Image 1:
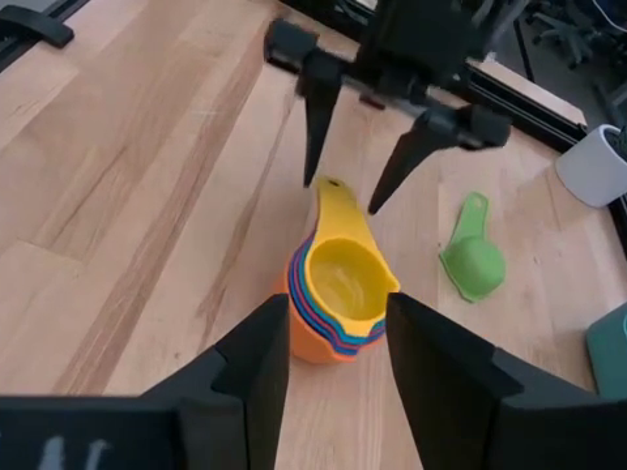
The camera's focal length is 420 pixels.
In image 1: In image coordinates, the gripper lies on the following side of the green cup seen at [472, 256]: left.
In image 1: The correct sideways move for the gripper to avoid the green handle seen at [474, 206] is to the left.
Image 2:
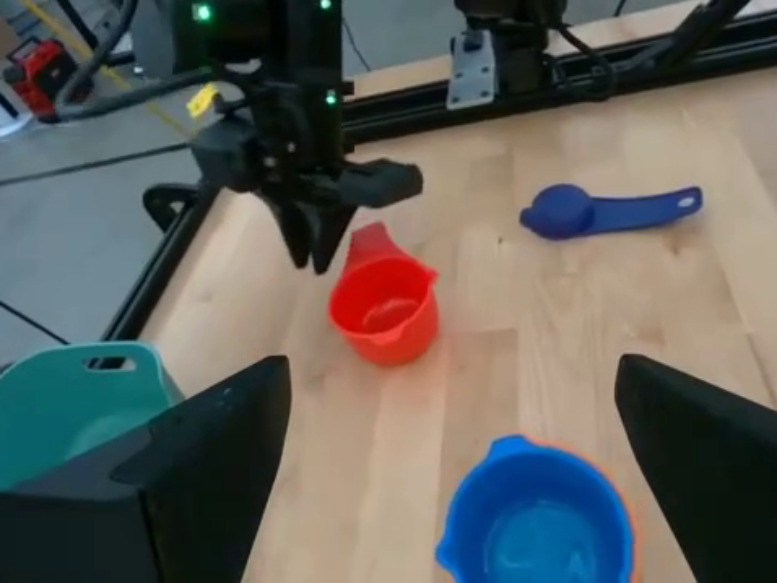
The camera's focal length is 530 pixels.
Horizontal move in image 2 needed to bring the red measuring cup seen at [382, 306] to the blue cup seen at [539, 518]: right.
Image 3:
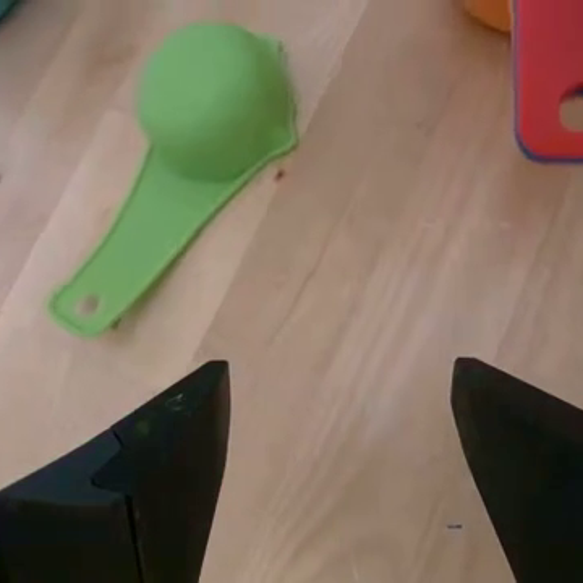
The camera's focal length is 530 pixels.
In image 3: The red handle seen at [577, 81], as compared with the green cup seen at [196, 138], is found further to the right in the image.
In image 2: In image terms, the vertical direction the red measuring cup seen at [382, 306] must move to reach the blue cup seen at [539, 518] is down.
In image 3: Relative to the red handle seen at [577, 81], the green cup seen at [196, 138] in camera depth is farther.
